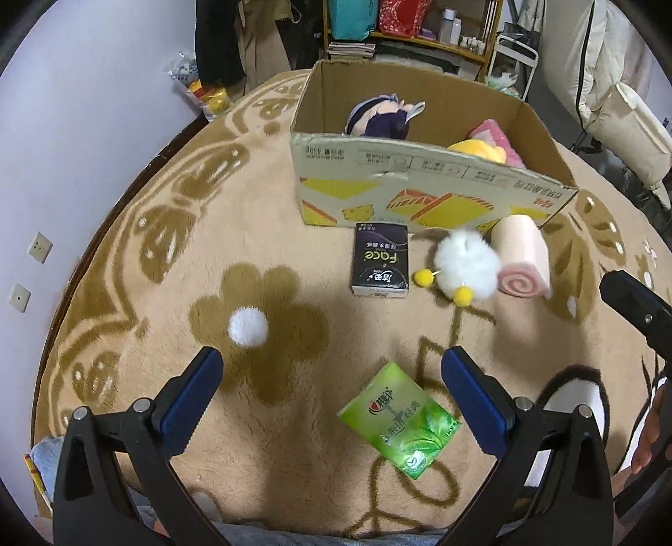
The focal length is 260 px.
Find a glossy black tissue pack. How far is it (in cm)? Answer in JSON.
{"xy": [380, 260], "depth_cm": 21.3}
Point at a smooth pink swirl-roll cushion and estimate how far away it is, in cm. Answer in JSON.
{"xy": [523, 262], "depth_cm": 16.8}
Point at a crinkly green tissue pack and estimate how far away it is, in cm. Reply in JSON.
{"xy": [400, 423], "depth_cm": 14.5}
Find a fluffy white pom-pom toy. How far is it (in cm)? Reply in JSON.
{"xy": [464, 265], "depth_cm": 18.9}
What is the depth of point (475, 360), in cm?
19.2
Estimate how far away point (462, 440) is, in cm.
16.2
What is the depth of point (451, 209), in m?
0.199
